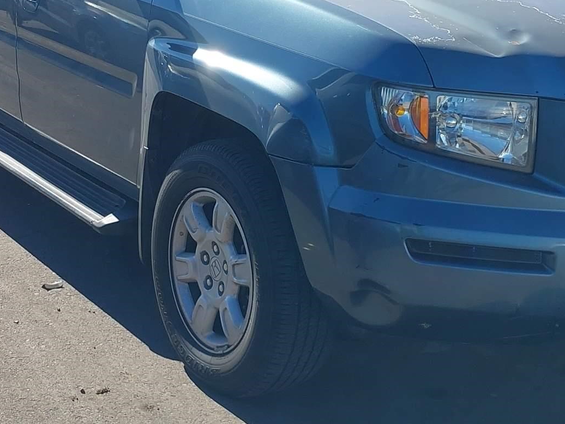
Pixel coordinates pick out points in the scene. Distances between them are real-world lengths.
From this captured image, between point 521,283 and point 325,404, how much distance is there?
1047 mm

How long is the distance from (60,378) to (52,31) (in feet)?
5.01

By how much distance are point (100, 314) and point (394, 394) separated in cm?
126

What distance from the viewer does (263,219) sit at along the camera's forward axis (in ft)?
12.0

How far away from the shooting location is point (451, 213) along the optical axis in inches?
130

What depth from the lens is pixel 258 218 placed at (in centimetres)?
365

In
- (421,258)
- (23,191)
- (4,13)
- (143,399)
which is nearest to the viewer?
(421,258)

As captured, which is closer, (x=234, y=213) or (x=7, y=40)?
(x=234, y=213)

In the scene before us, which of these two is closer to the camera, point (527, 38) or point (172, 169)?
point (527, 38)

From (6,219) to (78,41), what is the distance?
152 cm

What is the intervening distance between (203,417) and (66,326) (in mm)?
909

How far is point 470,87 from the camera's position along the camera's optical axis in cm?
332

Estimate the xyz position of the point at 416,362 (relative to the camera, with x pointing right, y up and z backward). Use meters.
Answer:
(0.50, -0.56, -4.50)

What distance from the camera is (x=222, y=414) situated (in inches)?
157

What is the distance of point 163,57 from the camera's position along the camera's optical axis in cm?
408

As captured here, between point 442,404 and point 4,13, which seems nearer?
point 442,404

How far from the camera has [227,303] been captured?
3954 millimetres

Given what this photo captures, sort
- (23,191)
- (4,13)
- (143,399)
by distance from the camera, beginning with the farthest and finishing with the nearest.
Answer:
(23,191) → (4,13) → (143,399)

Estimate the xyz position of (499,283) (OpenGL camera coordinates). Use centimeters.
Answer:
(60, -20, -332)

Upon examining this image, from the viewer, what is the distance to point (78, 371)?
4213 millimetres

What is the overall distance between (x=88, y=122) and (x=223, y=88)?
3.69 feet

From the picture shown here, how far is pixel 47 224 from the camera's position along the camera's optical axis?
5.85 m

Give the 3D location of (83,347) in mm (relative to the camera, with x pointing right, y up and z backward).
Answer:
(-736, -500, -4413)
